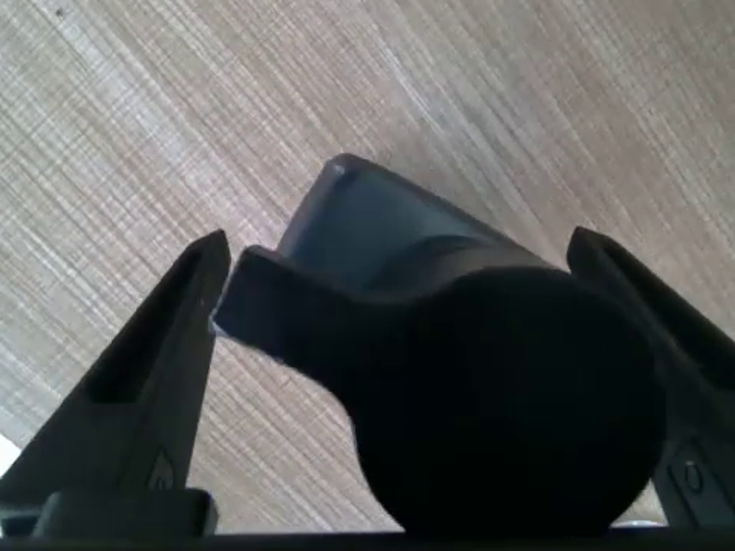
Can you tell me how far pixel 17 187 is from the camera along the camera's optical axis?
16.8 cm

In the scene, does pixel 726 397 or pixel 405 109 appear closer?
pixel 726 397

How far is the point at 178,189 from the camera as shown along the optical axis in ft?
0.57

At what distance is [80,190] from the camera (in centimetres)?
17.0

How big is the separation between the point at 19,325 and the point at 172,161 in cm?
8.4

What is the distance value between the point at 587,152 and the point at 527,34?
0.158ft

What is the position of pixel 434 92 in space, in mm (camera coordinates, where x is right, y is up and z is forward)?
(23, 65, 176)

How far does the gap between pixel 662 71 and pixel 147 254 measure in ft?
0.66

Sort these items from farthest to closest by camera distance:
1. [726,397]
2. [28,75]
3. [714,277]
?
[714,277] → [28,75] → [726,397]

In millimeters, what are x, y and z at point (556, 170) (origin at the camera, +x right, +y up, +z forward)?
(70, 39, 187)

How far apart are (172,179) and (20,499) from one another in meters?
0.13

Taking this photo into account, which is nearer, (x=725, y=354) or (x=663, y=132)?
(x=725, y=354)

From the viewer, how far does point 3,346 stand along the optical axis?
0.586 ft

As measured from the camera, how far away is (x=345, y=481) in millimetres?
203

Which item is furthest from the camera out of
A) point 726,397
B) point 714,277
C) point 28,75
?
point 714,277

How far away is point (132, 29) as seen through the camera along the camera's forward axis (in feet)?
0.53

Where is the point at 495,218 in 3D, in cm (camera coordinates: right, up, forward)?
(4.8, 2.2, 18.7)

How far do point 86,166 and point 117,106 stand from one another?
0.077 feet

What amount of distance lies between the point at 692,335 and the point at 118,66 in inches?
7.08

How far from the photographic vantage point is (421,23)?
6.75 inches

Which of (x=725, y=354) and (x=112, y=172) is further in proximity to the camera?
(x=112, y=172)

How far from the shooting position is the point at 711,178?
0.19m

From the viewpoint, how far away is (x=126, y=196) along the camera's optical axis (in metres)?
0.17
